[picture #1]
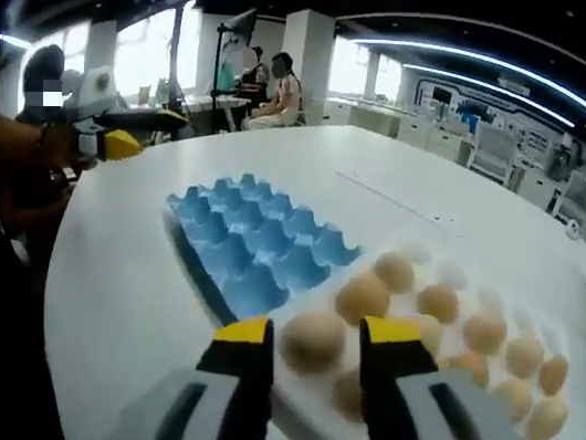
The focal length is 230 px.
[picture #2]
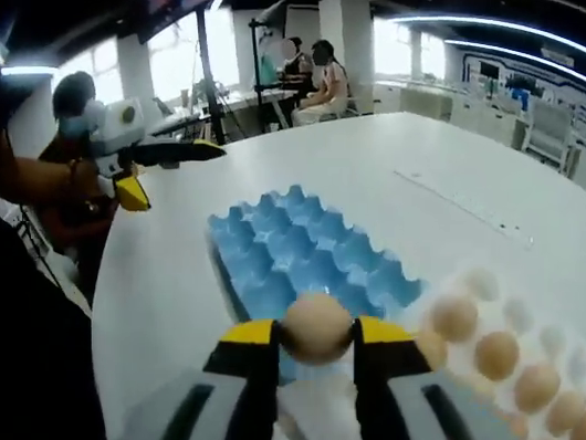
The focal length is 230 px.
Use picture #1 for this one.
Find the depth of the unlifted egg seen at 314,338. The depth of the unlifted egg seen at 314,338 is 0.12 metres.
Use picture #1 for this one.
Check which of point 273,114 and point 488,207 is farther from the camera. Between point 273,114 and point 488,207, the object deeper in the scene is point 273,114.
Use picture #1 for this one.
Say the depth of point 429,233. The range from the camera to point 429,233 is 0.31 metres.
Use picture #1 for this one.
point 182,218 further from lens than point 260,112 no
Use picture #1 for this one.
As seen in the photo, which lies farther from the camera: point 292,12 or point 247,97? Of point 292,12 and point 247,97, the one sitting further away is point 292,12.
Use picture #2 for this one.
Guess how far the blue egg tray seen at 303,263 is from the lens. The depth of the blue egg tray seen at 303,263 is 0.22 metres.
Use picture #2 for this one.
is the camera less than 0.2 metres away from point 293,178 no
